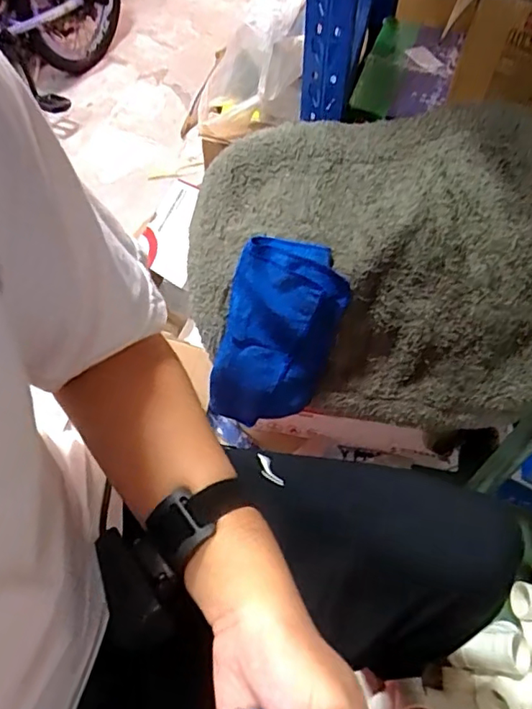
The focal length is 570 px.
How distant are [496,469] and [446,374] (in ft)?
0.48

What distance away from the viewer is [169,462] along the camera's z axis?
35.2 cm

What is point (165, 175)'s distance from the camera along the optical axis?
152.7cm

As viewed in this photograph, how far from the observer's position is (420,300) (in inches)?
30.99

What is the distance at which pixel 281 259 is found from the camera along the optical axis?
768 millimetres

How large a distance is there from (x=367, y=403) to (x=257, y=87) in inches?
23.88

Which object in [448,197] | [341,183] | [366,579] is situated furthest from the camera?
[341,183]

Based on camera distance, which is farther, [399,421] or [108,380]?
[399,421]

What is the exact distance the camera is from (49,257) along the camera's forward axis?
27.8 cm

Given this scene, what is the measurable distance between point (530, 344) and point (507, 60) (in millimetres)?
415

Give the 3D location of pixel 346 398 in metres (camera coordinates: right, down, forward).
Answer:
(0.126, 0.069, 0.881)

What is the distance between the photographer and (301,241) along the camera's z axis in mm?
775

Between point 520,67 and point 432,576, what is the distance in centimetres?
74.7

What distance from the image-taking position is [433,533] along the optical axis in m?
0.46

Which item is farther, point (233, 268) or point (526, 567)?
point (526, 567)

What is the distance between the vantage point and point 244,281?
788mm

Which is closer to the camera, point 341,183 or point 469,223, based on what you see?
point 469,223

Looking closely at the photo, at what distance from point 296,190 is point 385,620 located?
23.47 inches

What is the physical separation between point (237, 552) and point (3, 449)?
5.35 inches

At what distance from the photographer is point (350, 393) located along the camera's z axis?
877 mm

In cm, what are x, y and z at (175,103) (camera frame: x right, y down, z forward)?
(-26.1, -71.9, 162.7)

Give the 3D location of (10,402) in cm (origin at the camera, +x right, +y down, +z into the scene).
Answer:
(-12.7, 2.4, 28.0)

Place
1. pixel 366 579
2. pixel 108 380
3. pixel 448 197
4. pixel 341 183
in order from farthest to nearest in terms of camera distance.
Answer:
pixel 341 183 > pixel 448 197 > pixel 366 579 > pixel 108 380
